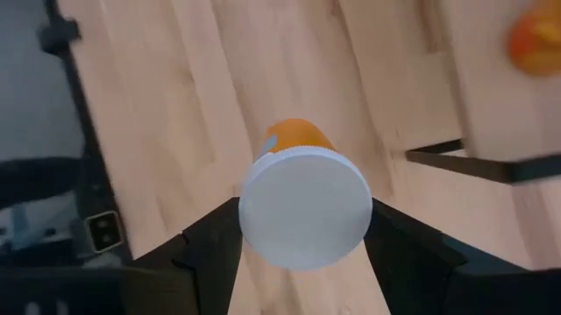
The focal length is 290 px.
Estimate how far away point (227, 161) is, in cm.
34.1
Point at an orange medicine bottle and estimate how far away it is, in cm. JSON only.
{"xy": [301, 206], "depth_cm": 9.3}
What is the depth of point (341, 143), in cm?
31.6
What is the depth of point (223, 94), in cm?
33.6
